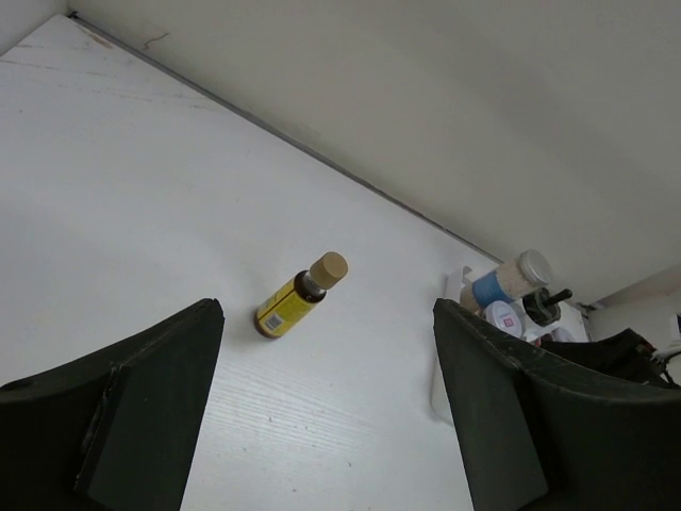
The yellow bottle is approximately 4 cm in width.
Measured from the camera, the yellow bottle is 41 cm away.
